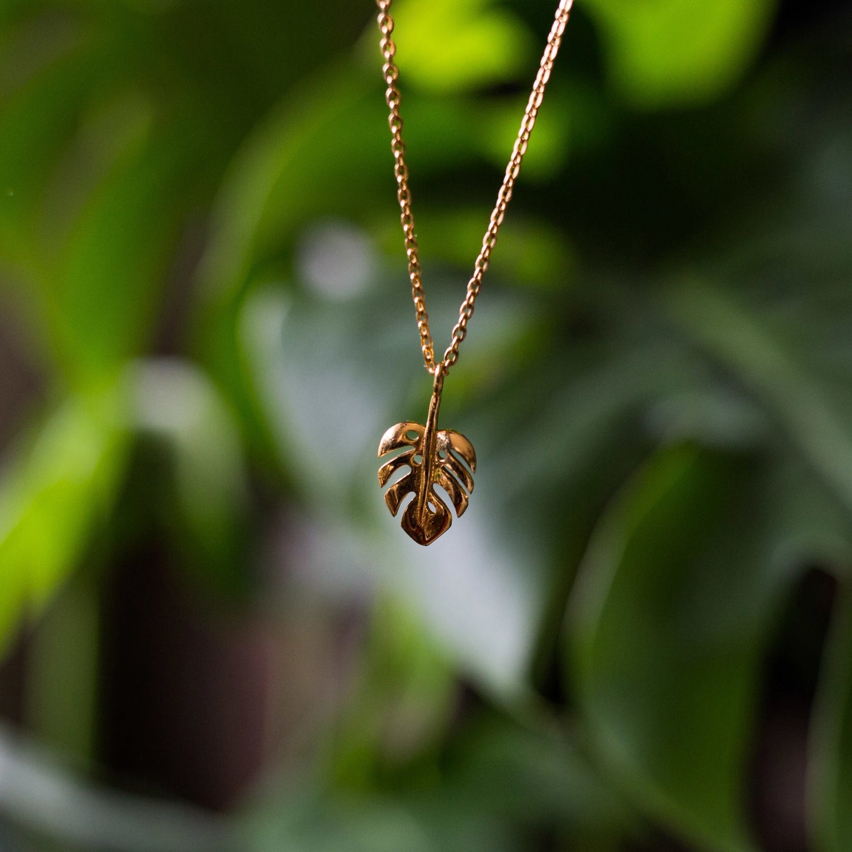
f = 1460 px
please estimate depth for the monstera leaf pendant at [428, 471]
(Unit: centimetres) That's 16 centimetres.
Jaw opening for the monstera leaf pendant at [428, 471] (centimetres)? My estimate is 1 centimetre.
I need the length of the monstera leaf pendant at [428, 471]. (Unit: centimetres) close to 2 centimetres
